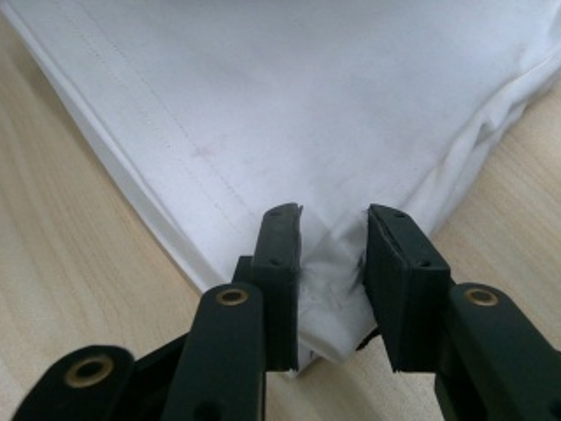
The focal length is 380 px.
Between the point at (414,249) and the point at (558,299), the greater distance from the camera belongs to the point at (558,299).
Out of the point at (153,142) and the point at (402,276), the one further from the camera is the point at (153,142).
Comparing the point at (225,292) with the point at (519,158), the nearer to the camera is the point at (225,292).
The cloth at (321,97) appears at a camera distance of 5 inches.
